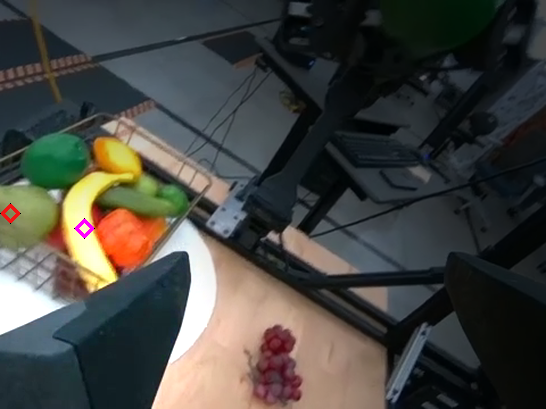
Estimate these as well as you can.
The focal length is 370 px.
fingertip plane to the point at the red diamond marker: 29.2 cm
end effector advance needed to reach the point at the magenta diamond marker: 32.0 cm
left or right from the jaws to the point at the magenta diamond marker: left
